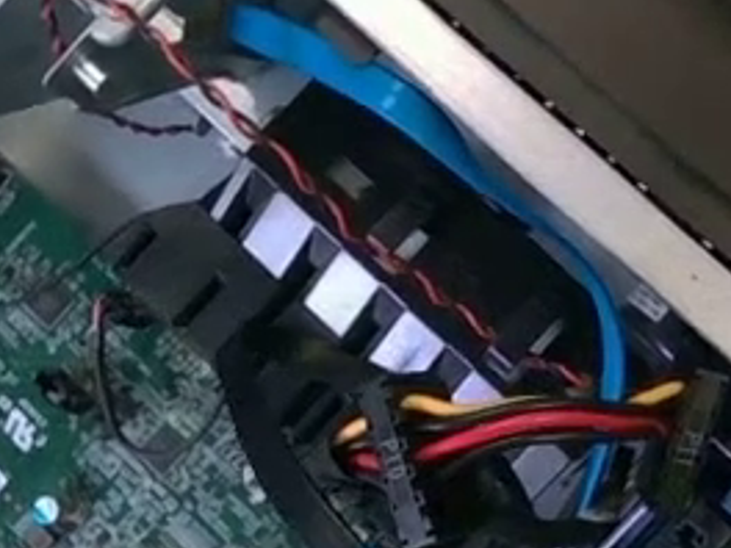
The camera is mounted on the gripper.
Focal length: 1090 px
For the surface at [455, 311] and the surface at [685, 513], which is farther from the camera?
surface at [455, 311]
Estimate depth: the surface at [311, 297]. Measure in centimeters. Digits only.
26.3
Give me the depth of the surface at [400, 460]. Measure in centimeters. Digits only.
15.3
